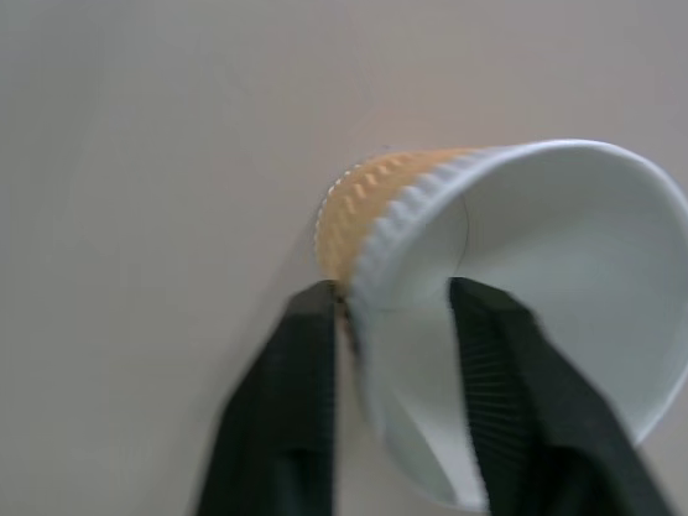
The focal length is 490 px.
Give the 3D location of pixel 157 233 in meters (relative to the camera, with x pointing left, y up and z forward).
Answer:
(0.060, 0.008, 0.157)

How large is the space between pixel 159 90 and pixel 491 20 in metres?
0.110

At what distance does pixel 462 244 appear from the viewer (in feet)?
0.517

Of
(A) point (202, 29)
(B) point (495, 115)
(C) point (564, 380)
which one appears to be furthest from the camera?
(B) point (495, 115)

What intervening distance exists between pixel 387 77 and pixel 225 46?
52 millimetres

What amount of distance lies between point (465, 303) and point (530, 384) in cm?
2.3

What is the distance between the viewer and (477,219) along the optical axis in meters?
0.150

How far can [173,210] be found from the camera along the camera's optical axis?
6.14 inches

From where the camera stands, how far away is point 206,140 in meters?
0.152

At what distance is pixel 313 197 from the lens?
0.165 meters

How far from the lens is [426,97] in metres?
0.163

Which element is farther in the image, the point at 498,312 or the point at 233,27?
the point at 233,27

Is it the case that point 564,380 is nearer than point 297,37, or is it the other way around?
point 564,380

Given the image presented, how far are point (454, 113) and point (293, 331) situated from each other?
11.9 centimetres

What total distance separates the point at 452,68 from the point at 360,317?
4.30 inches

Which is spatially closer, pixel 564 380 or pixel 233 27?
pixel 564 380

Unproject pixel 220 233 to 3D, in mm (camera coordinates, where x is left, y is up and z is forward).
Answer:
(41, 8, 162)

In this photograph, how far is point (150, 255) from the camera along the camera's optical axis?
0.521 feet

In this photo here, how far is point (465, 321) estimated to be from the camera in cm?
8.6

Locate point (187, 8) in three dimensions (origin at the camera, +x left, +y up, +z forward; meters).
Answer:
(0.046, 0.073, 0.139)

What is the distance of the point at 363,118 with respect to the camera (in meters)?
0.161

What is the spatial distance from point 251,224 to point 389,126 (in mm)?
57

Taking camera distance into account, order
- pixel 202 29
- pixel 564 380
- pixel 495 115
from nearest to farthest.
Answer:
1. pixel 564 380
2. pixel 202 29
3. pixel 495 115
